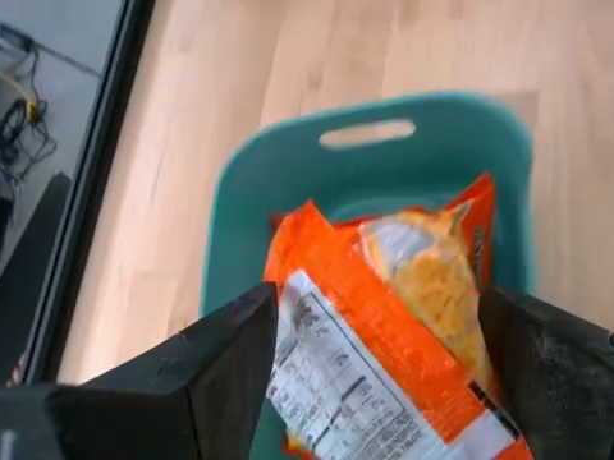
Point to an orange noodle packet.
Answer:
(399,334)

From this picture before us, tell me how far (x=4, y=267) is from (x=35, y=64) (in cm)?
119.2

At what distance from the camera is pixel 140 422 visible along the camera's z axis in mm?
49

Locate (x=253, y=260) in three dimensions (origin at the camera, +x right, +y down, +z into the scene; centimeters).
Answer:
(-2.7, 1.6, 21.9)

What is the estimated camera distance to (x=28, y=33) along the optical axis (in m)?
2.596

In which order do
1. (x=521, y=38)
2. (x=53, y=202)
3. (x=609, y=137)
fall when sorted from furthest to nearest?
1. (x=53, y=202)
2. (x=521, y=38)
3. (x=609, y=137)

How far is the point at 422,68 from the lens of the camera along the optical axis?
0.833 ft

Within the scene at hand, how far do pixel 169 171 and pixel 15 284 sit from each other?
205.2 cm

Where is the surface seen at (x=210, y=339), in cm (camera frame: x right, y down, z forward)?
(-1.7, 1.9, 7.5)

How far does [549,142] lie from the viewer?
20.6 centimetres

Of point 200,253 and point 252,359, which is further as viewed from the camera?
point 200,253

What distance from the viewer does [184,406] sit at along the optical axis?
5.9cm

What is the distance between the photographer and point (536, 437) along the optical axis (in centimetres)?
7.8

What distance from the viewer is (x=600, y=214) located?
0.614 ft

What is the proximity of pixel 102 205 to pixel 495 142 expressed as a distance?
1.103 ft

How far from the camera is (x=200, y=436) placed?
64 mm

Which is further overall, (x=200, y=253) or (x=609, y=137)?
(x=200, y=253)

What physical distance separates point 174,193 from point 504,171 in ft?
0.827
